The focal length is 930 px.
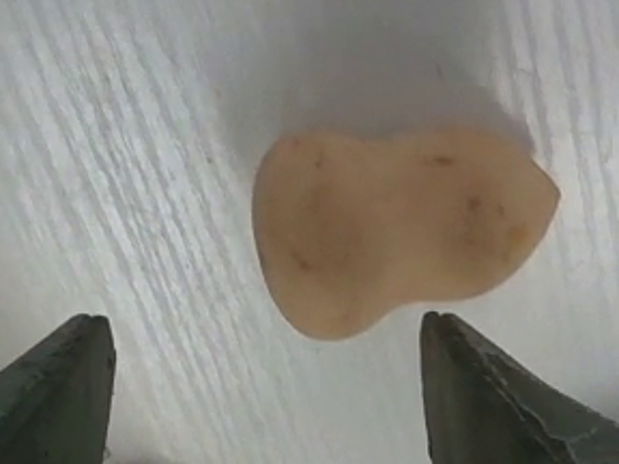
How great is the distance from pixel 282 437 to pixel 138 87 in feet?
0.289

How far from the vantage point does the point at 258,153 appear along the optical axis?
0.189 meters

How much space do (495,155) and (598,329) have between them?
5.6 cm

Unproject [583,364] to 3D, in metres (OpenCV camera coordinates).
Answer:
(0.059, 0.029, 0.204)

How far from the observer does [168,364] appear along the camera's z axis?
211 mm

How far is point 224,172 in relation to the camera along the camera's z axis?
191 mm

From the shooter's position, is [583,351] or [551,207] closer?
[551,207]

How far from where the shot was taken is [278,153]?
0.552ft

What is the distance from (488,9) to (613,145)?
37 mm

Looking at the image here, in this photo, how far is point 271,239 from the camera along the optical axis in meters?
0.163

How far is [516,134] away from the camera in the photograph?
0.604ft

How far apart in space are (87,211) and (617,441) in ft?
0.434

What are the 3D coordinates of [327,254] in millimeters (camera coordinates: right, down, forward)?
(3, 4, 160)

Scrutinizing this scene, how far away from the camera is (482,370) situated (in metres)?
0.115

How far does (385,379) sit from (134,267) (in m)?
0.061

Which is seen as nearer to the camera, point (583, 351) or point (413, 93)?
point (413, 93)

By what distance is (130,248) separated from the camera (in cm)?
20.0

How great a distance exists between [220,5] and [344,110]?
0.032 meters

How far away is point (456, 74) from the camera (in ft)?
0.591

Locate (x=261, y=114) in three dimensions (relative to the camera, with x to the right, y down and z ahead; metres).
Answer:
(-0.010, -0.023, 0.186)
